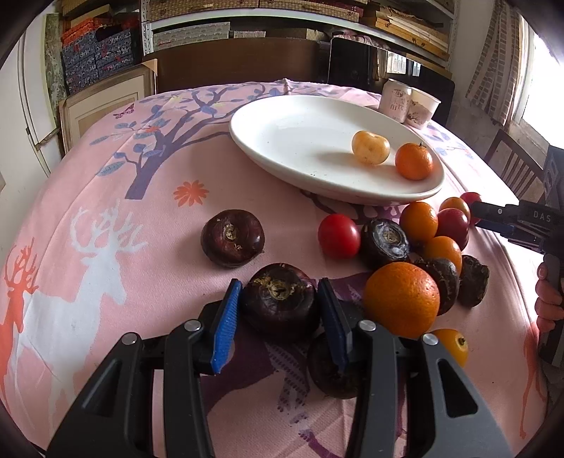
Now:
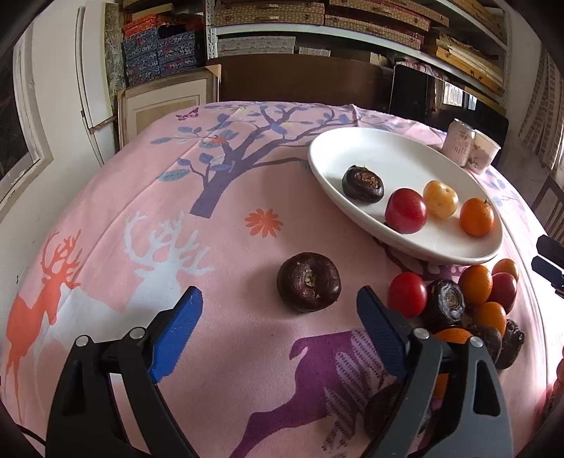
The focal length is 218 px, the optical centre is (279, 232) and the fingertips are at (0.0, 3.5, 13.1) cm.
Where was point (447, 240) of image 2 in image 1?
[381, 183]
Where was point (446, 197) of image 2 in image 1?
[376, 142]
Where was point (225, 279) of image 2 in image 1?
[157, 250]
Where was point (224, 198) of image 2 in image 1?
[154, 179]
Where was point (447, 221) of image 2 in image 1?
[381, 167]
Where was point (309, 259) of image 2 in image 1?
[229, 215]
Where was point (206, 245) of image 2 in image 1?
[139, 223]
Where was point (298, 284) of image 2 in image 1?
[219, 239]
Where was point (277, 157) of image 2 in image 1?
[205, 134]
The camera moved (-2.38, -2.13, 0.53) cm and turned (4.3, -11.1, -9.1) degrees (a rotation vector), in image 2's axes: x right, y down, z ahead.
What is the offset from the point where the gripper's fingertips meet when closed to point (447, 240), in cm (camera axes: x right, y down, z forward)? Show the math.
In image 1: (381, 183)
Lens distortion: too large to triangulate
Depth ≈ 17.0 cm
Right of the camera ≈ 16.9 cm
Down from the camera ≈ 0.8 cm
Offset = (right, down, depth) - fingertips = (16.9, 0.8, 17.0) - (0.0, 3.5, 13.1) = (16.9, -2.7, 3.9) cm
Between the fingers? no
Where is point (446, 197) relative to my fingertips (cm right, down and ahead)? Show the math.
In image 1: (376, 142)
Lens distortion: significant, but it mostly cancels in the depth
With the camera's turn undone = (376, 142) rotated by (-4.3, 11.1, 9.1) degrees = (442, 172)
Disparity in y = 172 - 197 = -25 px
Pixels from centre = 172 - 232 = -60 px
Depth = (focal length * move down - pixels from centre * move ahead) / disparity = (218 * (-2.13) - (-60) * 0.53) / (-25) = (-464.34 - (-31.8)) / (-25) = -432.54 / (-25) = 17.3 cm
Right of the camera ≈ 17.3 cm
Down from the camera ≈ -3.6 cm
Offset = (right, down, depth) - fingertips = (17.3, -3.6, 17.3) - (0.0, 3.5, 13.1) = (17.3, -7.1, 4.2) cm
Between the fingers? no
